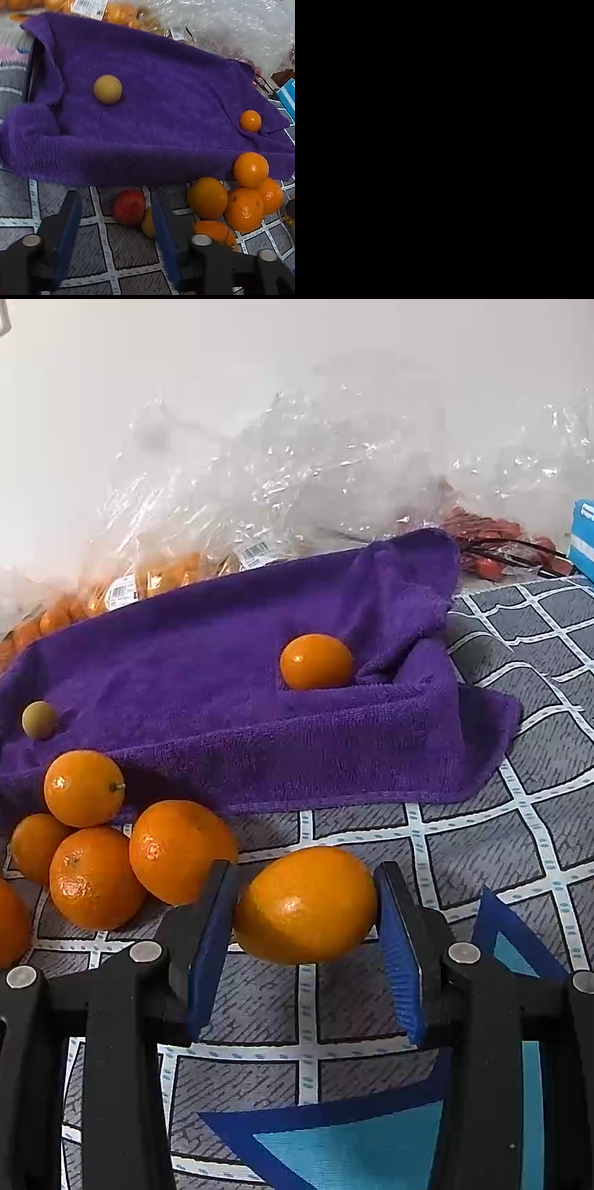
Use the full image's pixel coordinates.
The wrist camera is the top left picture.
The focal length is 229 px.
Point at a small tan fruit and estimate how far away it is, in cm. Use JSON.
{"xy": [108, 89], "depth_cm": 20.1}
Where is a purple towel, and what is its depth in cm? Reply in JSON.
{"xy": [157, 119], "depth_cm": 22.7}
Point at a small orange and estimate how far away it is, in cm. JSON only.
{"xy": [250, 120], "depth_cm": 25.8}
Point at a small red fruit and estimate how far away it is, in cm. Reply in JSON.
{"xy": [128, 208], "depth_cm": 14.0}
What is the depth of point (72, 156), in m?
0.134
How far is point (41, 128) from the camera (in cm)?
13.3
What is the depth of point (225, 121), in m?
0.273
